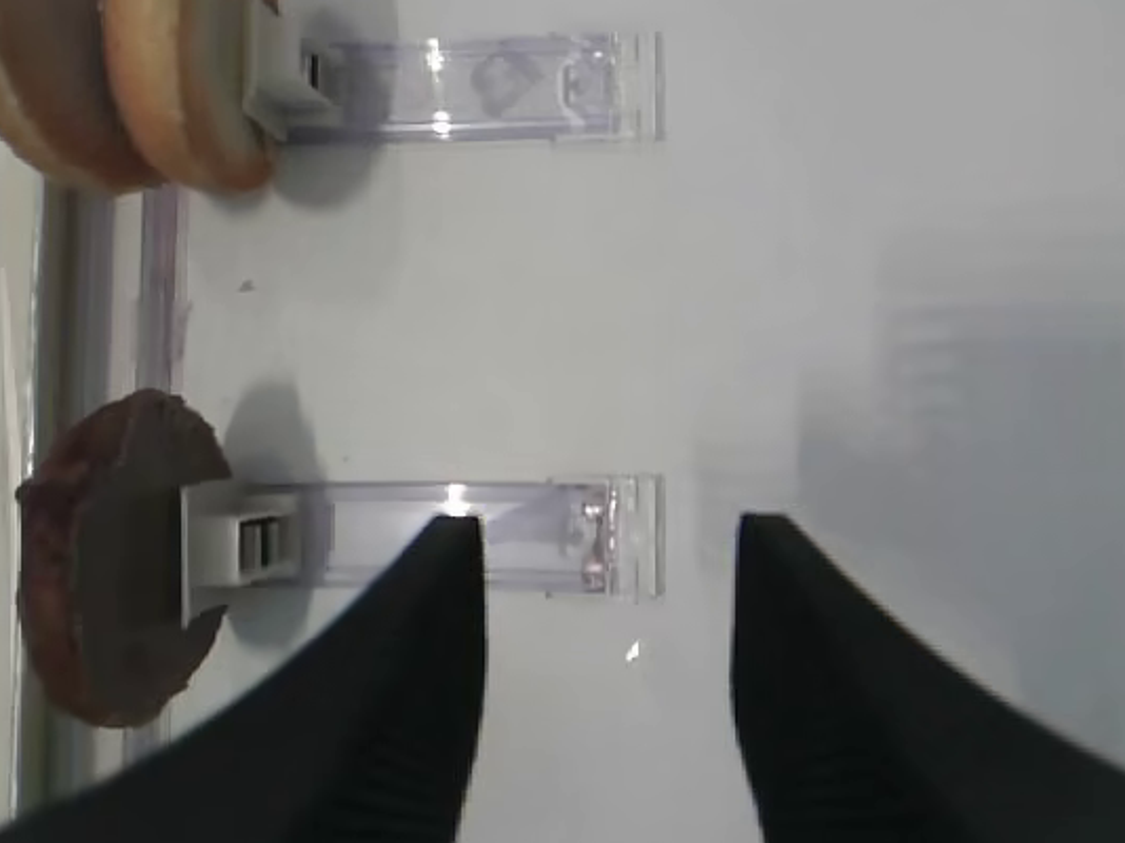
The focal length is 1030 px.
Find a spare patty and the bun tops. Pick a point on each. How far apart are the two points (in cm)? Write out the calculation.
Spare patty: at (110, 561), depth ~ 26.9 cm
Bun tops: at (131, 34), depth ~ 26.0 cm
Difference in the image plane ~ 13.4 cm
Depth difference = 26.9 - 26.0 = 0.9 cm
Total distance = sqrt(difference in the image plane**2 + depth difference**2) = sqrt(13.4**2 + 0.9**2) = 13.4 cm
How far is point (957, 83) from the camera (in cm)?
32.7
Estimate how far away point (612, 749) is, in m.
0.330
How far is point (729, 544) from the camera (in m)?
0.328
